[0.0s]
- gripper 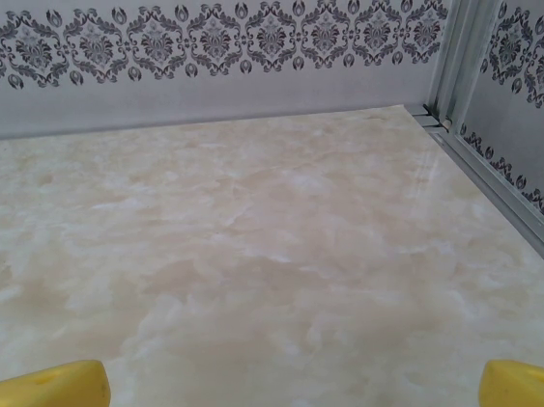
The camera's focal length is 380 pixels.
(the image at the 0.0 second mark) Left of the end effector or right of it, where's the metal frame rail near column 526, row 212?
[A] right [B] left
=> A
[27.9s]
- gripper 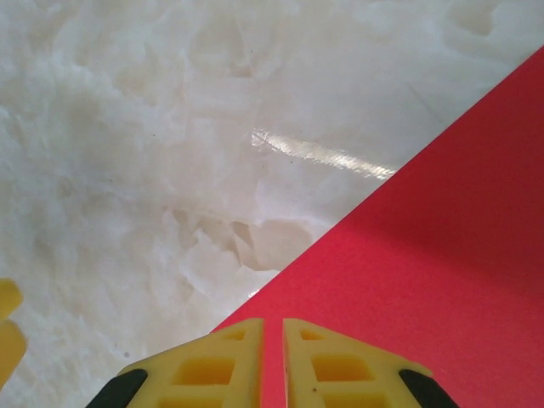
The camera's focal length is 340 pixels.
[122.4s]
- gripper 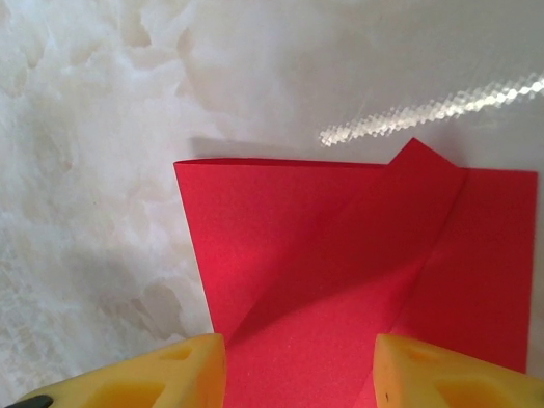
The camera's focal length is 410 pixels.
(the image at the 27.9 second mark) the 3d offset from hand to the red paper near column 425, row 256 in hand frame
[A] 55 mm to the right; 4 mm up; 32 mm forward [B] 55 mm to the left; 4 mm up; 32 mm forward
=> A
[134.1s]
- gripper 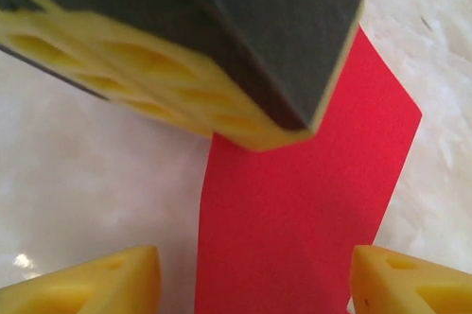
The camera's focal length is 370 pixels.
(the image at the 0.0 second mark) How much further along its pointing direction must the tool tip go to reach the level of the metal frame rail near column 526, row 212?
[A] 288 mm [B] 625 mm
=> A
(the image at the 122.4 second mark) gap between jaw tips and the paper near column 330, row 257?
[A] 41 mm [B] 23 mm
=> B
